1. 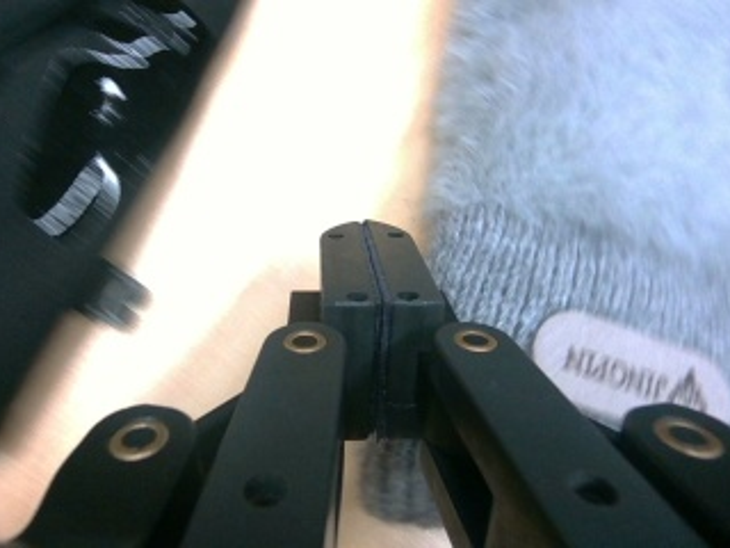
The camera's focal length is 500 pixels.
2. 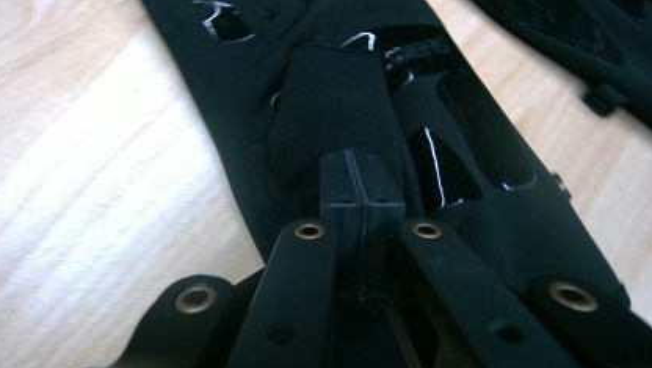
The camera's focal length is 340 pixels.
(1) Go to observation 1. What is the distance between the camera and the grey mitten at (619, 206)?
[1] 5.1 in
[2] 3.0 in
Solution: [1]
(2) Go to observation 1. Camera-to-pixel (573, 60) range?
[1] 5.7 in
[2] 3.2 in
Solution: [1]
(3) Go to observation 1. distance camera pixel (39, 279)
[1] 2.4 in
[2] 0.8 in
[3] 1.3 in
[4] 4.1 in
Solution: [4]
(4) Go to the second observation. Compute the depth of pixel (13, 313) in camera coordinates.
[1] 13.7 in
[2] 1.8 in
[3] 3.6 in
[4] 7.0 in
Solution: [3]
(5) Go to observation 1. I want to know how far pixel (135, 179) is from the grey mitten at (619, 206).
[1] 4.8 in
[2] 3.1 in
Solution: [1]
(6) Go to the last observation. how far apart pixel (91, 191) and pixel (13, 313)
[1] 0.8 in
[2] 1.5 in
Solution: [2]
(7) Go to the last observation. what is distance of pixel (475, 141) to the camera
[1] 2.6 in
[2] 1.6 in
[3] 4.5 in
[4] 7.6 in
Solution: [3]
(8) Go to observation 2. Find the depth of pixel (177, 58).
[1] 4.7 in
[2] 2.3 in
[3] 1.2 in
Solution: [1]
